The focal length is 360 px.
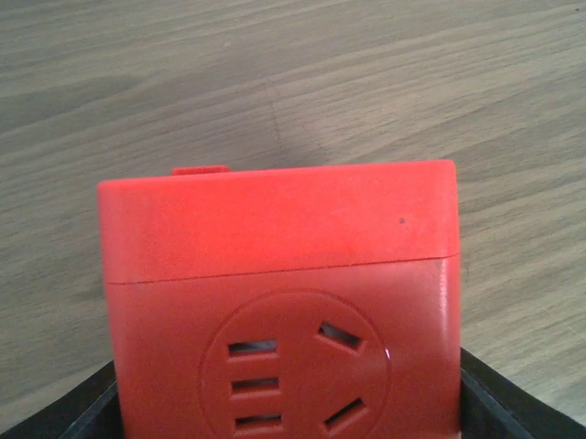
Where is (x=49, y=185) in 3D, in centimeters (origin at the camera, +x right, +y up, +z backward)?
(-8.4, 1.3, -12.3)

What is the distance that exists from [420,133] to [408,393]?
104mm

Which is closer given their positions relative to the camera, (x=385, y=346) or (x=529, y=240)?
(x=385, y=346)

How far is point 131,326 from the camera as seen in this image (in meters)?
0.055

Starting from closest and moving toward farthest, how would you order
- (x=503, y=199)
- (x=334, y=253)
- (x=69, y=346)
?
(x=334, y=253), (x=69, y=346), (x=503, y=199)

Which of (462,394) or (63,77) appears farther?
(63,77)

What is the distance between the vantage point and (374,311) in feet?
0.188

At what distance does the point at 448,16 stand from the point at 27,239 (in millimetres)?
180

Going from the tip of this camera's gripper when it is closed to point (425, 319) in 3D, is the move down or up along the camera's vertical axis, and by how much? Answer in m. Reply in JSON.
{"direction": "up", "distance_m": 0.019}

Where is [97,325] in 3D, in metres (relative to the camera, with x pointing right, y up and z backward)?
(-0.063, -0.033, -0.116)

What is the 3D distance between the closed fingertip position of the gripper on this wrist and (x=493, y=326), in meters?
0.078

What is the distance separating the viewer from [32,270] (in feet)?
0.386

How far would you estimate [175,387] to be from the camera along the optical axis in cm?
5.6

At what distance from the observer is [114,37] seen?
13.4 centimetres

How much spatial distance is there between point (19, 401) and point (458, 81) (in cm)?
19.1

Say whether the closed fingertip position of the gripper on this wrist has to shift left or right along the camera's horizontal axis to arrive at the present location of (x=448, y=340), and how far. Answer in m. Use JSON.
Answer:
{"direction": "right", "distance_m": 0.025}

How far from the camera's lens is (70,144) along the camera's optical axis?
0.413ft

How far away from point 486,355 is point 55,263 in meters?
0.151

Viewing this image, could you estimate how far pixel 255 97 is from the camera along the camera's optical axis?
134 millimetres

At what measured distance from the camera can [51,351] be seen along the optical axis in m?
0.114

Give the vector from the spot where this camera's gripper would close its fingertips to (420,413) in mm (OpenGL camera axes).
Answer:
(22, 1, 33)

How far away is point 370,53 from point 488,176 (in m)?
0.066

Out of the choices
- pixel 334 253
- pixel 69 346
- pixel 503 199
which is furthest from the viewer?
pixel 503 199

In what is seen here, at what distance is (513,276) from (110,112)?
15.8 cm

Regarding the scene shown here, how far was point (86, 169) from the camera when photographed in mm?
125

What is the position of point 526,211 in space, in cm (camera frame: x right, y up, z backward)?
(8.9, 0.4, -13.5)

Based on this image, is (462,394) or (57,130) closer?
(462,394)
